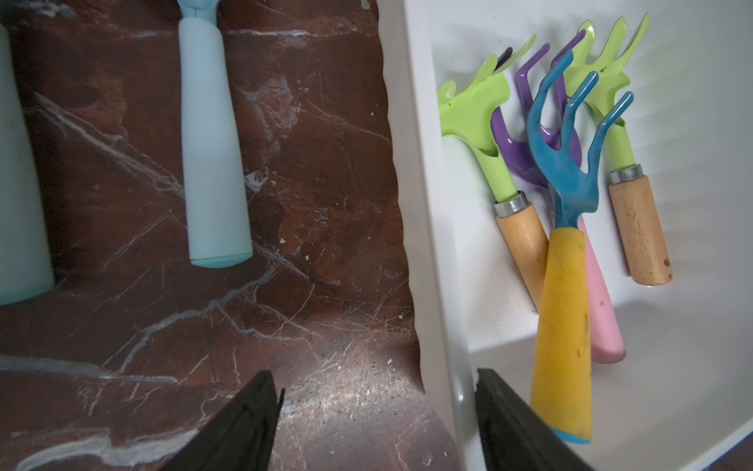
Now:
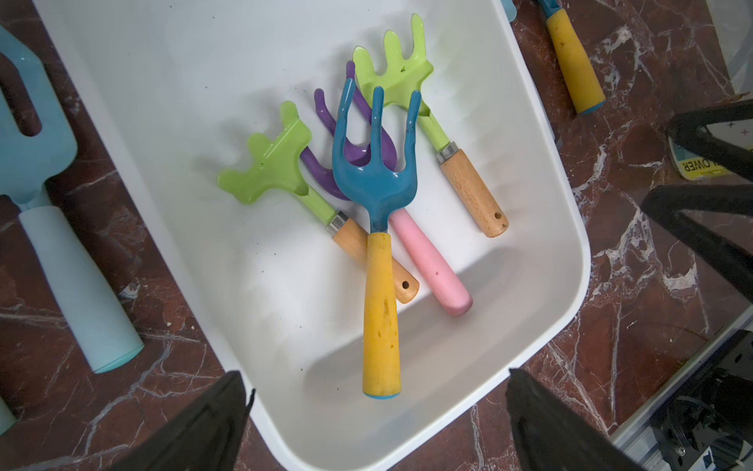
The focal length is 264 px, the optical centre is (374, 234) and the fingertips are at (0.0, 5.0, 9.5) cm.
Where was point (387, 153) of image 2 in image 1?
[574, 149]
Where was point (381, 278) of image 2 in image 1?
[580, 284]
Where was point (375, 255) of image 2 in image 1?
[572, 254]
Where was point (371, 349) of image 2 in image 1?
[564, 369]
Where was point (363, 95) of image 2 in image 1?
[564, 78]
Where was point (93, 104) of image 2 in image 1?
out of view
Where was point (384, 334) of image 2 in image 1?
[584, 355]
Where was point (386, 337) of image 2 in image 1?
[586, 361]
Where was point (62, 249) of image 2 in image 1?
[214, 91]
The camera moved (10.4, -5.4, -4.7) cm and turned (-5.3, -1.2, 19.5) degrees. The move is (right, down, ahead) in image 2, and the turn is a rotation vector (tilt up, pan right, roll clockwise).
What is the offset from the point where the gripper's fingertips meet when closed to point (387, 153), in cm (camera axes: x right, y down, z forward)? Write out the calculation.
Same point in image 1: (574, 149)
Lens distortion: small
With the camera's turn undone = (574, 149) rotated by (5.3, 1.2, -19.5) degrees = (546, 52)
Disparity in x = 546 - 387 = 159 px
Pixels from centre = 546 - 374 = 172 px
Depth = (focal length * move right - pixels from centre * move ahead) / disparity = (264 * 10.4 - 172 * (-4.7)) / 159 = (2745.6 - (-808.4)) / 159 = 3554 / 159 = 22.4 cm
Right of the camera ≈ 1.1 cm
Down from the camera ≈ -6.4 cm
From the fingertips = (right, down, depth) - fingertips = (1.1, -6.4, 22.4) - (0.0, 5.0, 9.5) = (1.1, -11.4, 12.9) cm
Between the fingers? no
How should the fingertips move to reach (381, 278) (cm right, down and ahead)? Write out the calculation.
Same point in image 1: (580, 284)
Lens distortion: small
With the camera's turn undone = (580, 284) rotated by (5.3, 1.2, -19.5) degrees = (590, 187)
Disparity in x = 590 - 381 = 209 px
Pixels from centre = 590 - 374 = 216 px
Depth = (focal length * move right - pixels from centre * move ahead) / disparity = (264 * 10.4 - 216 * (-4.7)) / 209 = (2745.6 - (-1015.2)) / 209 = 3760.8 / 209 = 18.0 cm
Right of the camera ≈ 0.4 cm
Down from the camera ≈ 2.8 cm
From the fingertips = (right, down, depth) - fingertips = (0.4, 2.8, 18.0) - (0.0, 5.0, 9.5) = (0.4, -2.2, 8.5) cm
Between the fingers? no
